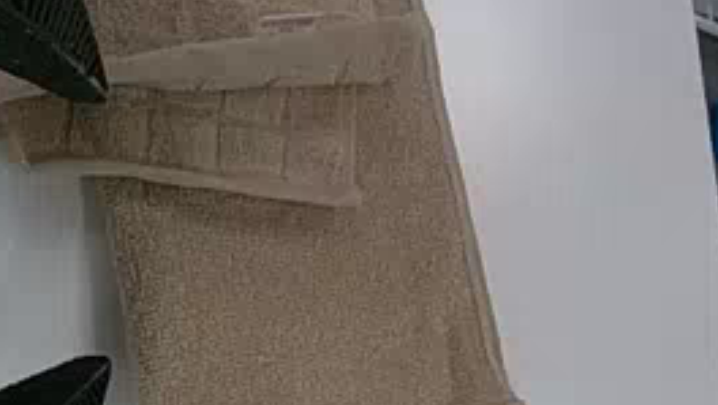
What's farther from the viewpoint: the point at [50, 118] or the point at [610, 91]?
[a] the point at [50, 118]
[b] the point at [610, 91]
=> [b]
Find the depth of the point at [460, 400].
[a] 528 millimeters
[b] 136 millimeters
[c] 268 millimeters
[d] 69 millimeters
=> [c]
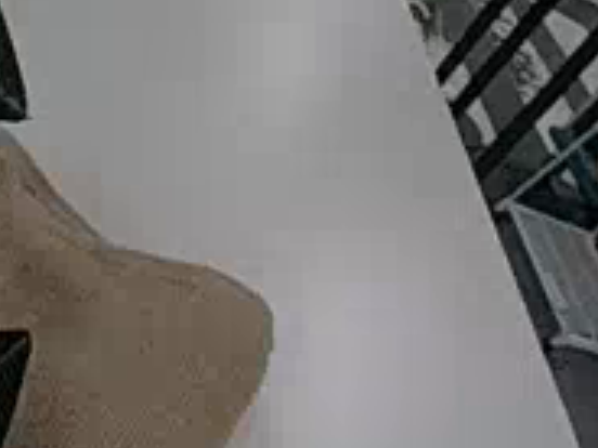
What's farther from the viewpoint: the point at [567, 339] or the point at [108, 34]?
[a] the point at [108, 34]
[b] the point at [567, 339]
=> [b]
Find the depth of the point at [82, 160].
[a] 370 millimeters
[b] 170 millimeters
=> [a]
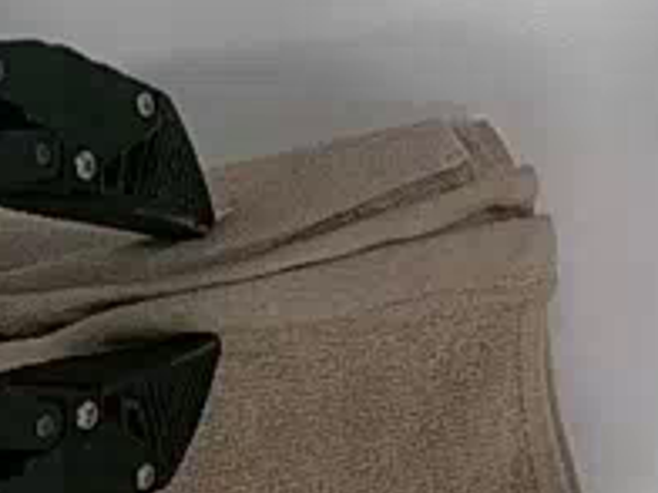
Find the depth of the point at [424, 75].
[a] 253 millimeters
[b] 54 millimeters
[c] 91 millimeters
[d] 152 millimeters
=> [a]
